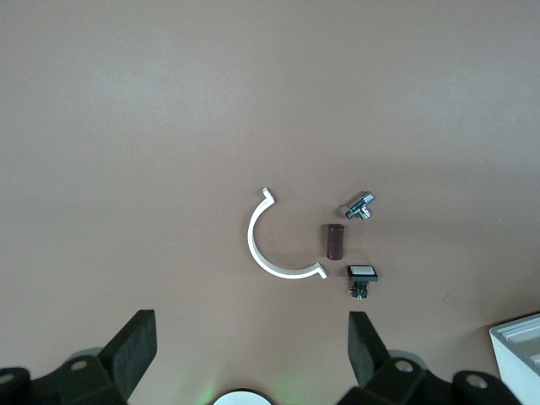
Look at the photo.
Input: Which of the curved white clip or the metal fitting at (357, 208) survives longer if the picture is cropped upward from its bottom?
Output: the metal fitting
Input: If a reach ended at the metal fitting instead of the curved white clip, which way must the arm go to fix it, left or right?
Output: left
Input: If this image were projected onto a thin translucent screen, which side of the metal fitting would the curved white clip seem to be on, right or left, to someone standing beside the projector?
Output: left
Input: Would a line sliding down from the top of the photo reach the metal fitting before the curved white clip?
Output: yes
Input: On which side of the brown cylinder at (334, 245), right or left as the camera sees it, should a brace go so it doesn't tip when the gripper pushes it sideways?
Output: right
